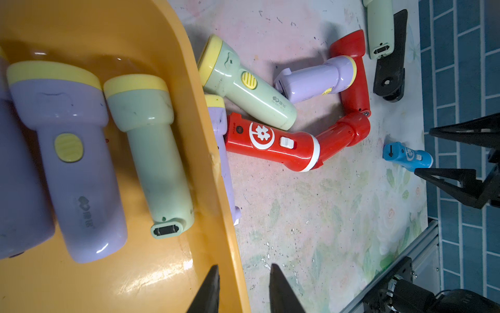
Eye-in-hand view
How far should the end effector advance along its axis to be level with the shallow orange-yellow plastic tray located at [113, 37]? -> 10.4 centimeters.
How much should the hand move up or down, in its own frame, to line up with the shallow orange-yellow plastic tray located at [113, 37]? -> 11.2 centimeters up.
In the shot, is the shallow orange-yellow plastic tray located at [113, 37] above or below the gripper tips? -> Above.
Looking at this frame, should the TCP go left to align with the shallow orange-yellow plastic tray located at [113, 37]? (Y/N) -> Y.
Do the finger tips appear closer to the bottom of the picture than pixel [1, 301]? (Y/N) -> N.
